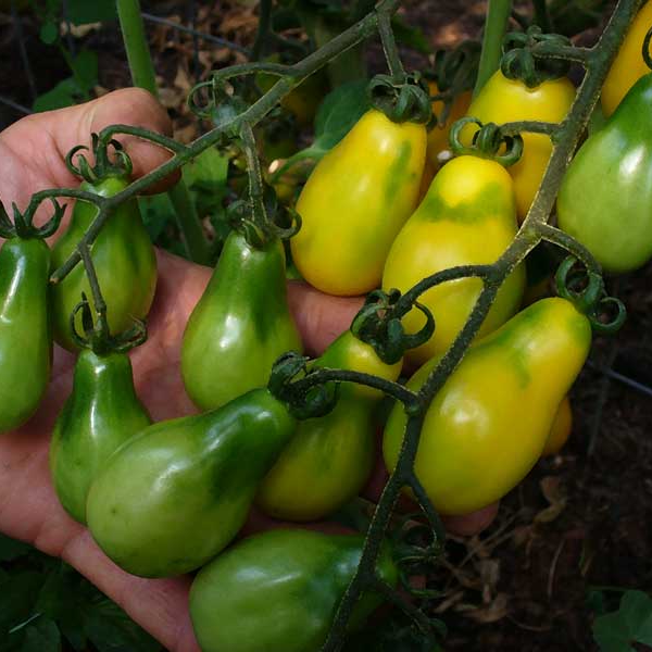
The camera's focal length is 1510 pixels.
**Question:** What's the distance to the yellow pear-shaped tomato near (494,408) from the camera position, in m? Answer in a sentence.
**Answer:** The depth is 0.309 metres.

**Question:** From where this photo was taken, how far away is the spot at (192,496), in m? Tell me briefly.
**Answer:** Approximately 0.308 metres.

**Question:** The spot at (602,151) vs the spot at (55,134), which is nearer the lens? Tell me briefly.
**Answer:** The spot at (602,151), by the look of it.

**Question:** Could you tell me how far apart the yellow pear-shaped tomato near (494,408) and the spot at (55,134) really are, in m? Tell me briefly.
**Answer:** Just about 0.146 metres.

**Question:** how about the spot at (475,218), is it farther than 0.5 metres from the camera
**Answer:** no

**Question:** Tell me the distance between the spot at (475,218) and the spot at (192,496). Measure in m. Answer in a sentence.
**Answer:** That's roughly 0.085 metres.

